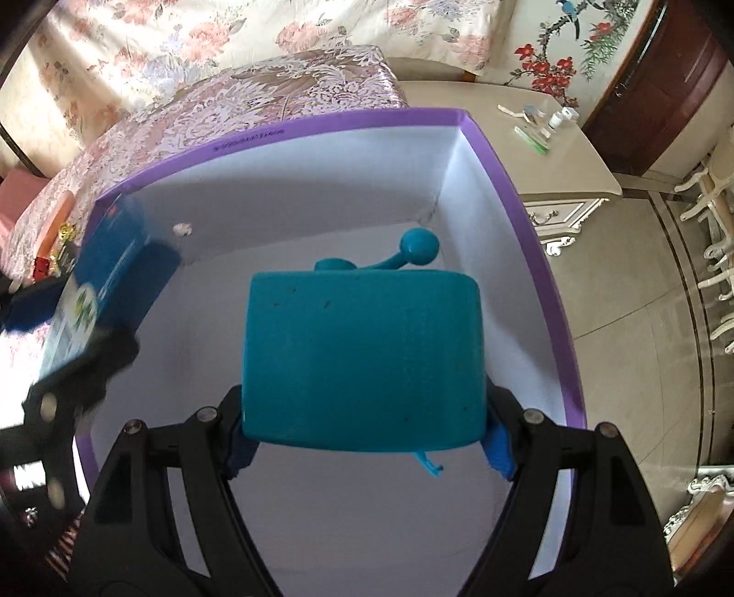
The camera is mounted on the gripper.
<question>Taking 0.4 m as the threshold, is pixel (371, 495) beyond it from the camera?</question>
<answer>no</answer>
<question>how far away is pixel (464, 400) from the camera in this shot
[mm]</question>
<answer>Roughly 73 mm.</answer>
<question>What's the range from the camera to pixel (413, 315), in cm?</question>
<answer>8.0 cm.</answer>
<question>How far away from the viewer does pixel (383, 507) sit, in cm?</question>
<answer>It's roughly 17.4 cm from the lens.</answer>
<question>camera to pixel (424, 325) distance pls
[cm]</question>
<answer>Around 7.9 cm.</answer>
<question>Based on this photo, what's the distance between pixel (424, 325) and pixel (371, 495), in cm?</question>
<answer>Approximately 17.4 cm.</answer>
